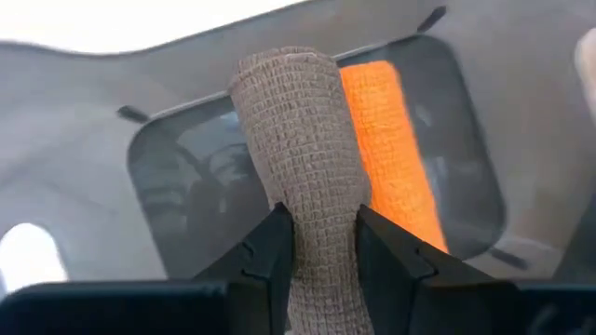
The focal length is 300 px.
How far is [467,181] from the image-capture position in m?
0.161

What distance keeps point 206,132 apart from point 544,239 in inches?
7.49

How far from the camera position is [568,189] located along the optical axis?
167 millimetres

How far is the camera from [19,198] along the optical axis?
14.0 cm

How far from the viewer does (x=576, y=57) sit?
167mm

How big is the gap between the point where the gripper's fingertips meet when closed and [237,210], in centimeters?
5.7

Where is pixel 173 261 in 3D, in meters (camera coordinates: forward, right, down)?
(0.147, -0.060, 0.046)

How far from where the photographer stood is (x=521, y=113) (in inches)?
6.44

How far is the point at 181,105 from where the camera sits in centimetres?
14.6

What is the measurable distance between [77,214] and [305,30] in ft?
0.466

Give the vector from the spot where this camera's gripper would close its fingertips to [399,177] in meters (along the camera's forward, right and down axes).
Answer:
(0.017, 0.032, -0.014)

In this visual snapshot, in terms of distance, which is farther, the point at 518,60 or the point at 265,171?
the point at 518,60

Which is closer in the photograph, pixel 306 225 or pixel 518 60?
pixel 306 225

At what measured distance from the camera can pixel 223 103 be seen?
149mm

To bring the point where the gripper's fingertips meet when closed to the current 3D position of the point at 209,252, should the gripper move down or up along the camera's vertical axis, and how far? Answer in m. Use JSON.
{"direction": "down", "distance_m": 0.024}

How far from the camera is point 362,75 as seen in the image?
128 millimetres

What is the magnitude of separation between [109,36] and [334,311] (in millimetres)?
154

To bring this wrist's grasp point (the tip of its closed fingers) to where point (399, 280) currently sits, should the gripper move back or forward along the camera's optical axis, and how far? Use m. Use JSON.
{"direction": "back", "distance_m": 0.042}

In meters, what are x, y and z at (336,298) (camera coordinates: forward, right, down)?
(0.093, 0.012, 0.041)

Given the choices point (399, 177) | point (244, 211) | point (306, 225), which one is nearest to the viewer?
point (306, 225)

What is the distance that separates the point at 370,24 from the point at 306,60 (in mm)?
74

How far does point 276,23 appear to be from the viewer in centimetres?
15.0

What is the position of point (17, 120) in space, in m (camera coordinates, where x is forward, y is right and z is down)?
(0.139, -0.129, -0.021)

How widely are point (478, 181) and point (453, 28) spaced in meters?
0.083

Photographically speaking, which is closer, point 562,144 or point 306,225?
point 306,225

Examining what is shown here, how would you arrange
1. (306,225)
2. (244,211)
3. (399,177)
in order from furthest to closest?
(244,211) → (399,177) → (306,225)

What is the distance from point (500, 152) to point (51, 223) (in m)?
0.229
